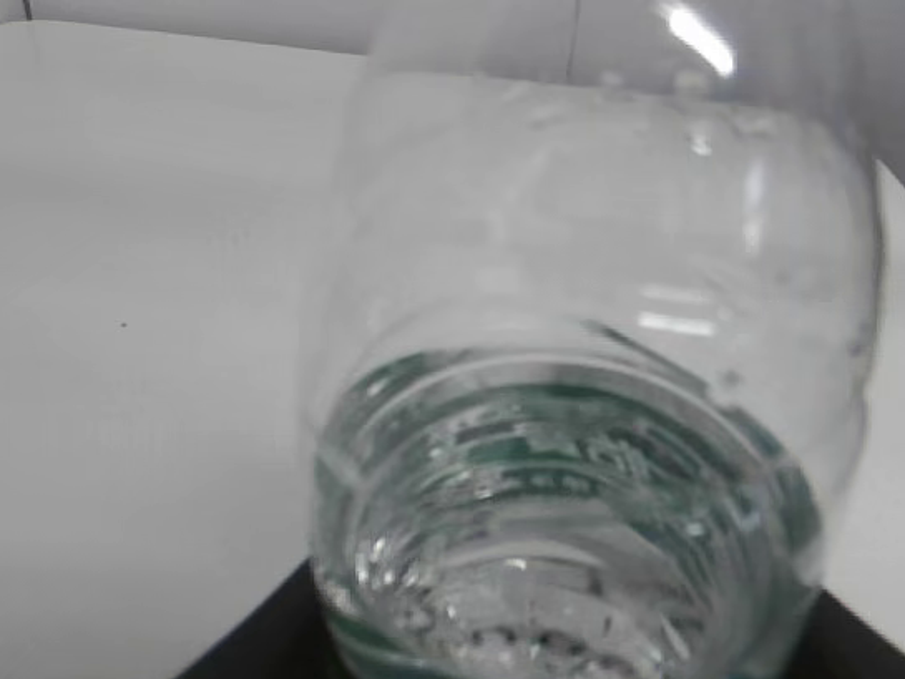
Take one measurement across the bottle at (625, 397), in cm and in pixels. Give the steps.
Actual span ~ 18.5 cm
Edge pixels: (303, 397), (862, 397)
Apparent span = 862 - 303 = 559 px
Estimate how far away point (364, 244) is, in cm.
34.1
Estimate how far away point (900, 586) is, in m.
0.21
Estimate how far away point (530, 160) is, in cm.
43.5
